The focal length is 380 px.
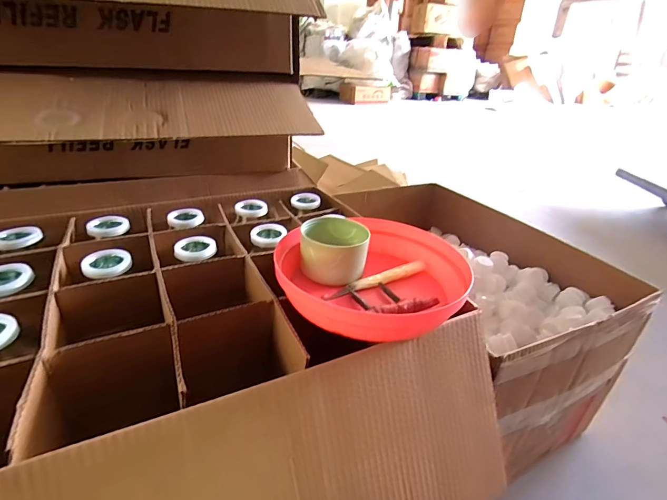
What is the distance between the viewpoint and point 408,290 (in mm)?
467

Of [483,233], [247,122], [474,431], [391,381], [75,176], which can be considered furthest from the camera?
[483,233]

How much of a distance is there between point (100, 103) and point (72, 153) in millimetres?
177

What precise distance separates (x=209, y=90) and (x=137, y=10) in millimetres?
157

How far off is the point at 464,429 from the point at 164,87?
0.713 metres

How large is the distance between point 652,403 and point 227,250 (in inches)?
57.40

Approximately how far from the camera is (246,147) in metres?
0.817

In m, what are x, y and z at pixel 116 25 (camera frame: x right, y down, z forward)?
(-0.361, -0.375, 0.624)

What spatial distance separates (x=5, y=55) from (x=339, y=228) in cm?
61.4

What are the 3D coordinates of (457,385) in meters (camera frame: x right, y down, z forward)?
(0.142, 0.155, 0.430)

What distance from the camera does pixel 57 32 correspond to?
23.87 inches

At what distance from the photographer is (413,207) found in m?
1.210

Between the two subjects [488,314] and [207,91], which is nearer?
[207,91]

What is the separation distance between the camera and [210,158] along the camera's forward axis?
79.5cm

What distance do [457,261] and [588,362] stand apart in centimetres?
40.1

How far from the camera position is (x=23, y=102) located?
1.849 feet

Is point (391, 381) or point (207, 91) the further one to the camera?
point (207, 91)

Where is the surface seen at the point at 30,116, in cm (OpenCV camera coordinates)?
(-44.3, -19.6, 54.8)

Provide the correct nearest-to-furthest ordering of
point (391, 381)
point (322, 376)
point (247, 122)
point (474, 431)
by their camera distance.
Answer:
1. point (322, 376)
2. point (391, 381)
3. point (474, 431)
4. point (247, 122)

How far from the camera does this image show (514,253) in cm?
100.5

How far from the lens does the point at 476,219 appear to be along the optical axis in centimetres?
106.8

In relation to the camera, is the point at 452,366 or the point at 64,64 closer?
the point at 452,366

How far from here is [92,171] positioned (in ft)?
2.457
